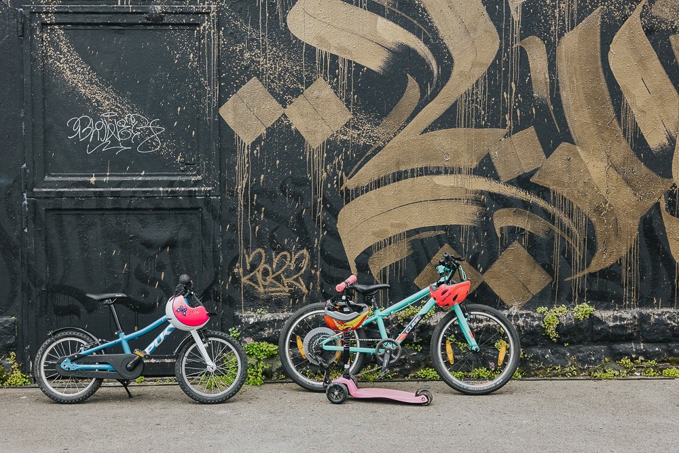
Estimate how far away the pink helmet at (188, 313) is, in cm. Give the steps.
Endpoints: (165, 313), (208, 313)
Physical span: about 34.2 cm
Span in pixels = 208 - 165 = 43 px
Focal length: about 720 px
Depth = focal length * physical span / span in pixels = 720 * 34.2 / 43 = 572.7 cm
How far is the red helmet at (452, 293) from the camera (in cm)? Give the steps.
Endpoints: (430, 293), (470, 289)
Physical span: about 33.6 cm
Span in pixels = sqrt((470 - 430)^2 + (293 - 289)^2) = 40 px
Depth = focal length * physical span / span in pixels = 720 * 33.6 / 40 = 604.8 cm
